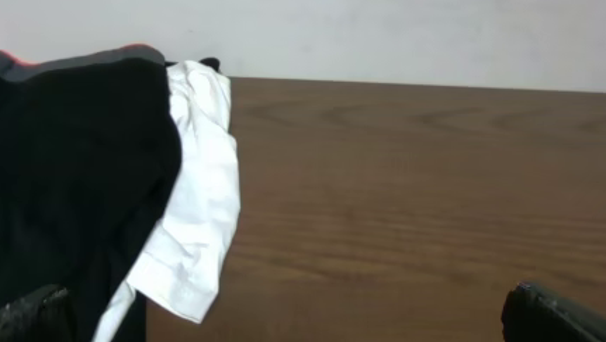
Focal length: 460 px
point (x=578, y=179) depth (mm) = 453
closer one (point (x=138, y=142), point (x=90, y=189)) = point (x=90, y=189)
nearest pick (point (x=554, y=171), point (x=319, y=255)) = point (x=319, y=255)
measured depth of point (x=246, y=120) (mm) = 506
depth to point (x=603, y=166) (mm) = 476
